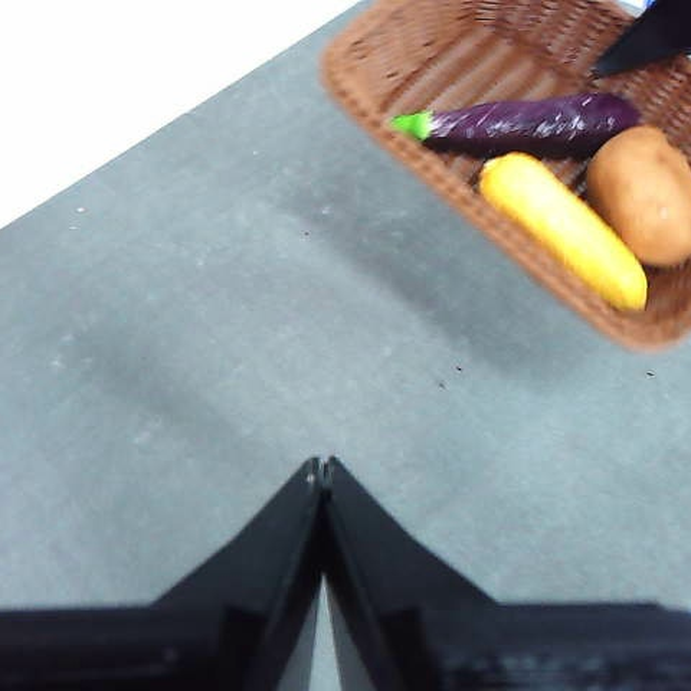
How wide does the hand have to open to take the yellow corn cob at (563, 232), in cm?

About 4 centimeters

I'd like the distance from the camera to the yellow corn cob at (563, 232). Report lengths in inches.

About 17 inches

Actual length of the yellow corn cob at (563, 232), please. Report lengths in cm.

About 13 centimeters

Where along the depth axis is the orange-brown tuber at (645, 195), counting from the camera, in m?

About 0.43 meters

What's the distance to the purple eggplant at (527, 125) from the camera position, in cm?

About 47 centimeters

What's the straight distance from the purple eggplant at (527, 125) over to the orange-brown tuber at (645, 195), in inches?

About 4 inches

